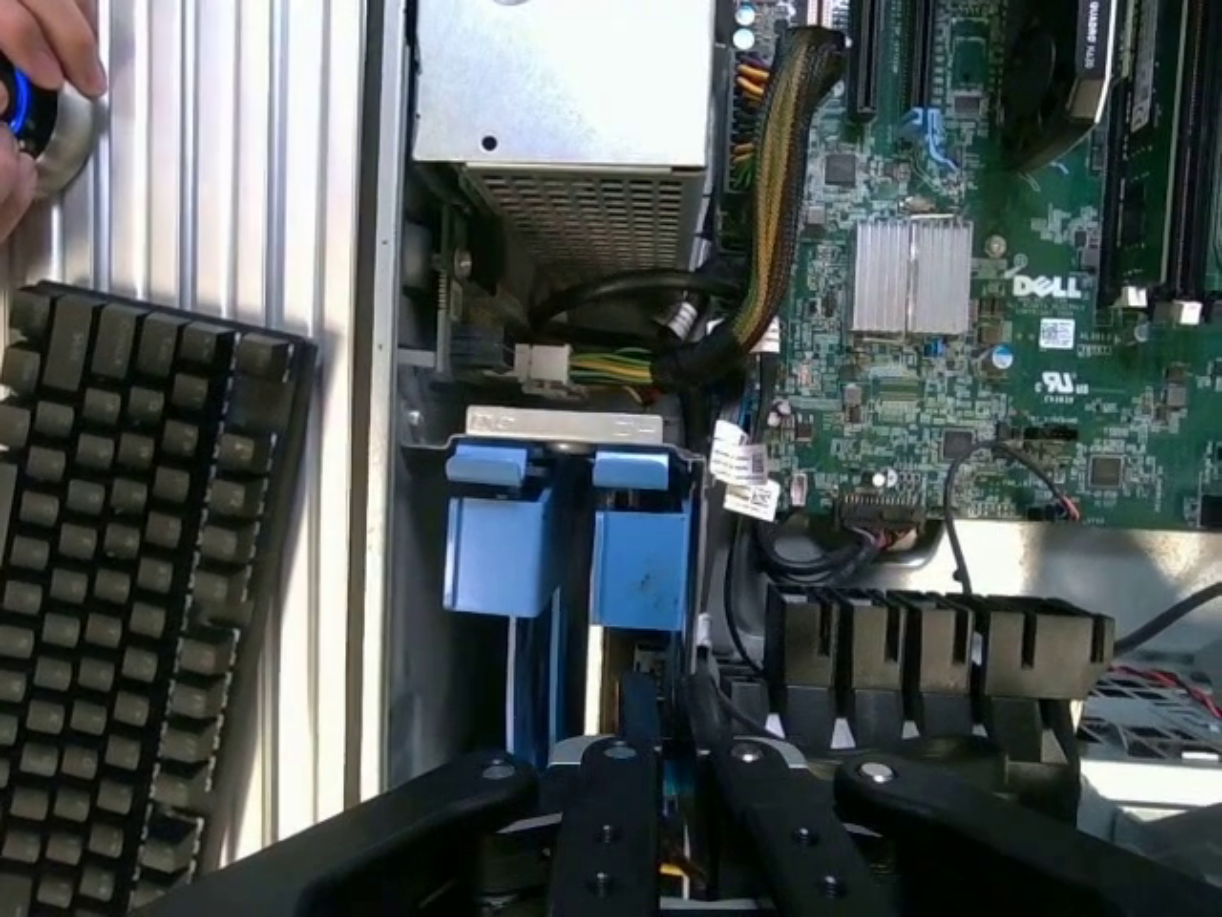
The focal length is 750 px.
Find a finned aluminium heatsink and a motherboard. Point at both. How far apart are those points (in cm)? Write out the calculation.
Finned aluminium heatsink: at (909, 262), depth ≈ 28.9 cm
Motherboard: at (1007, 342), depth ≈ 29.6 cm
Gap across the image ≈ 5.1 cm
Depth gap = 29.6 - 28.9 = 0.7 cm
Straight-line distance = √(gap across the image² + depth gap²) = √(5.1² + 0.7²) = 5.1 cm
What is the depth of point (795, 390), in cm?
30.2
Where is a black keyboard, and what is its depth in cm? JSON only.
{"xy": [155, 421], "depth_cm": 30.6}
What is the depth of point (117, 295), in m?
0.341
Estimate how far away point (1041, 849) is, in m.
0.083
